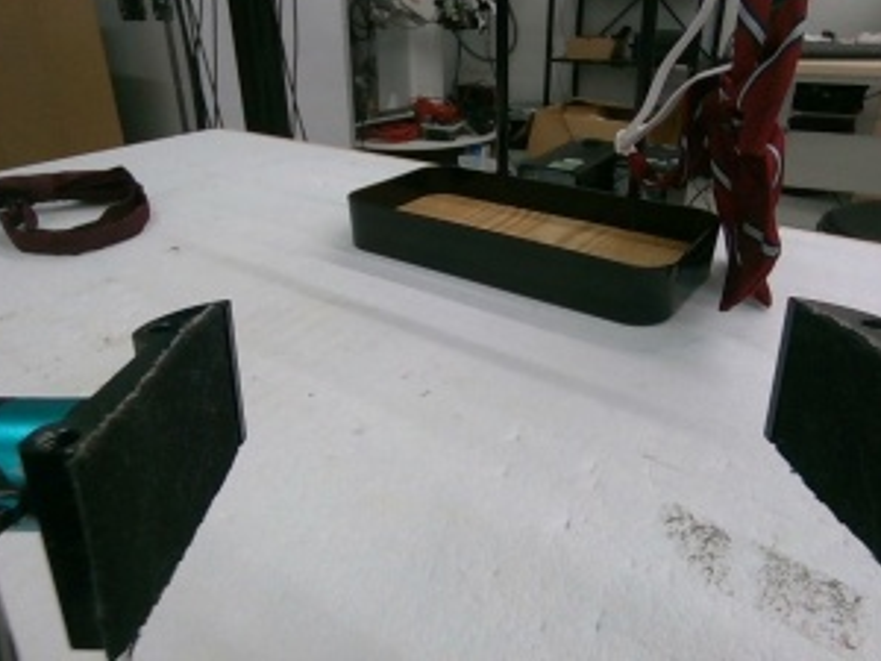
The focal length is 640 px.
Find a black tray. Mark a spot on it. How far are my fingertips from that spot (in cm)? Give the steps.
Where the fingertips would meet: at (487, 344), depth ≈ 11.2 cm
Black tray: at (521, 259), depth ≈ 31.7 cm
Ahead = object depth - fingertip depth = 31.7 - 11.2 = 20.5 cm
Right of the fingertips ≈ 3.3 cm
Down from the fingertips ≈ -3.0 cm
Straight-line distance = sqrt(ahead^2 + right^2 + down^2) = sqrt(20.5^2 + 3.3^2 + (-3.0)^2) = 21.0 cm
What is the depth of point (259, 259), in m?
0.376
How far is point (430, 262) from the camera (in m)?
0.355
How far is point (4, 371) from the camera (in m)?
0.268
